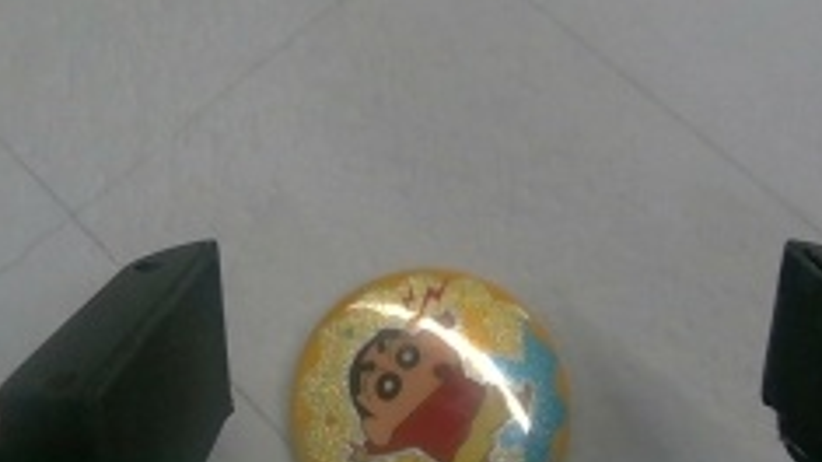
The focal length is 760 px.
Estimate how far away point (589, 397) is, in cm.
12.8
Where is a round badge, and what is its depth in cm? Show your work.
Pixel: (431, 393)
Edge pixels: (295, 411), (564, 411)
Apparent size = 564 − 295 = 269 px
Physical size ≈ 4.3 cm
Distance = focal length × physical size / apparent size = 760 × 4.3 / 269 = 12.1 cm
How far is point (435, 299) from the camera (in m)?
0.125
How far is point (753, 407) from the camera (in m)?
0.130
